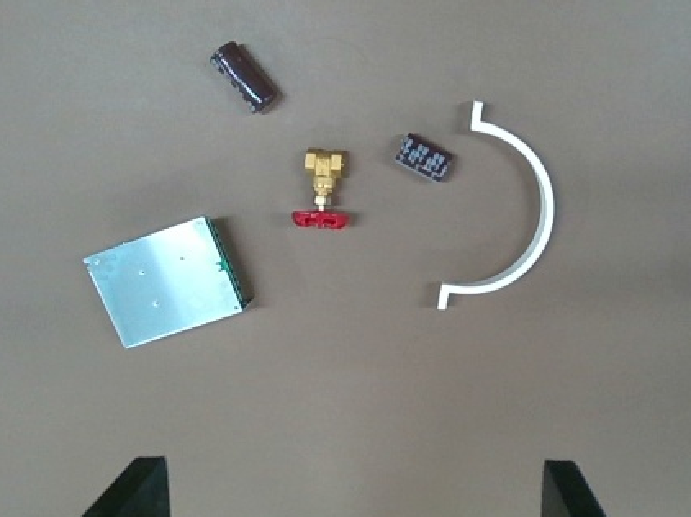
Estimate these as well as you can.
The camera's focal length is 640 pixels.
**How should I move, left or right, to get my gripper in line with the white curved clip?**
Right, as far as I can tell.

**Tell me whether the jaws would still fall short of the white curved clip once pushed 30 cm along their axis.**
Yes

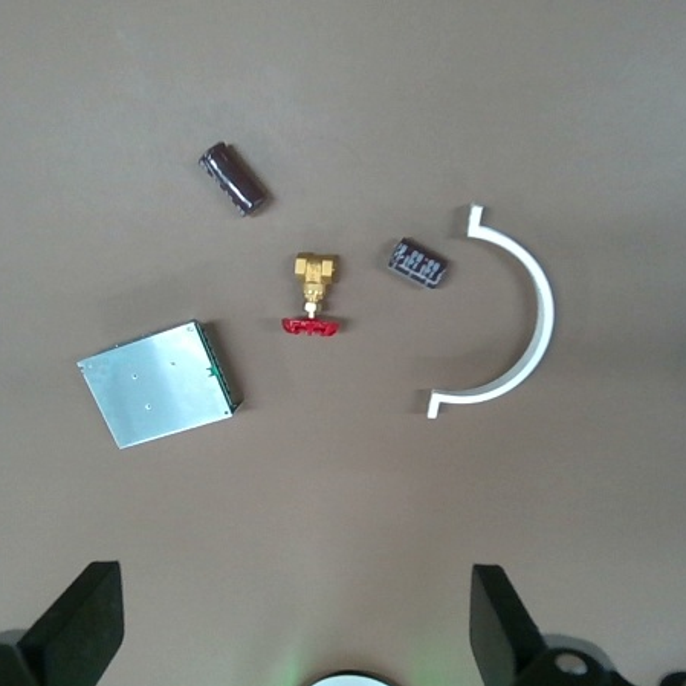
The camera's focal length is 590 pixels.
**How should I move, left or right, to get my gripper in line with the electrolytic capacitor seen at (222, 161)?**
Left, as far as I can tell.

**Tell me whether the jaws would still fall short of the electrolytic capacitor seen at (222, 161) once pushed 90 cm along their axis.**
No

